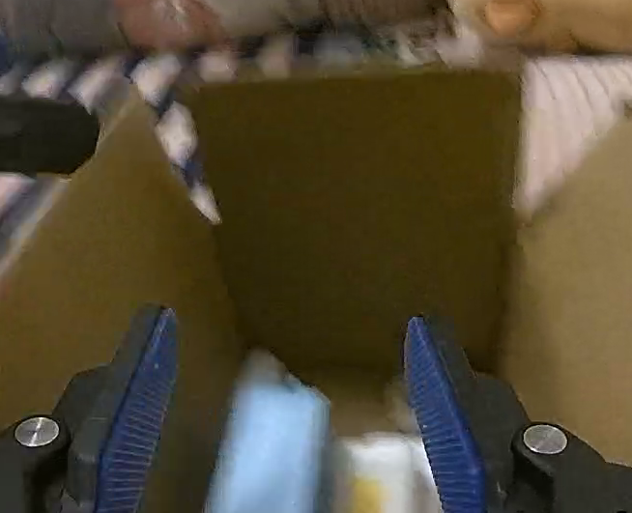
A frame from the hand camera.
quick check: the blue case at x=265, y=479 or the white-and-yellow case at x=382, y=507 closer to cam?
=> Comparing how far the blue case at x=265, y=479 and the white-and-yellow case at x=382, y=507 are from the camera, the nearer is the blue case.
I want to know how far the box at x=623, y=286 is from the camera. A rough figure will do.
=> Seen from the camera, the box at x=623, y=286 lies at a depth of 6 in.
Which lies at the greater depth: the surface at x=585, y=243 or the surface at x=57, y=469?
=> In terms of distance to the camera, between the surface at x=585, y=243 and the surface at x=57, y=469 the larger belongs to the surface at x=585, y=243.
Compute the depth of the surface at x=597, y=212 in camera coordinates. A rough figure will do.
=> The surface at x=597, y=212 sits 7 in from the camera.
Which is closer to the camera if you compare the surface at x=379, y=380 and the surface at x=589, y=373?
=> Between the surface at x=379, y=380 and the surface at x=589, y=373, the one more in the foreground is the surface at x=589, y=373.
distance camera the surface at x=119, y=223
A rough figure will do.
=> Looking through the camera, the surface at x=119, y=223 is about 8 in away.
